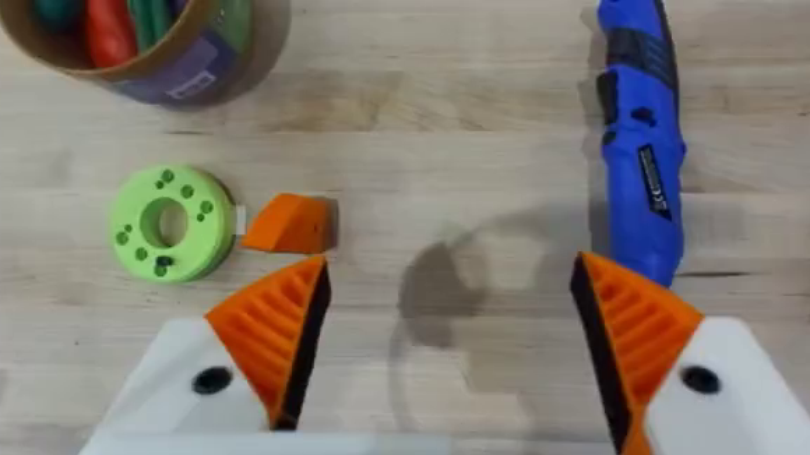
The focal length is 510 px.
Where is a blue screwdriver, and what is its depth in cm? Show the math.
Pixel: (643, 140)
Opposite edges: (603, 146), (682, 139)
Size in the image = sqrt((682 - 603)^2 + (146 - 139)^2) = 79 px
Actual size: about 5.1 cm
Distance = focal length * actual size / size in the image = 510 * 5.1 / 79 = 32.9 cm
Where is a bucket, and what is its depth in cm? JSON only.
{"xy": [144, 50], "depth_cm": 32.8}
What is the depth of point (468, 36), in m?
0.386
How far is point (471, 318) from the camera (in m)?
0.377
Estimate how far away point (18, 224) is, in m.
0.406
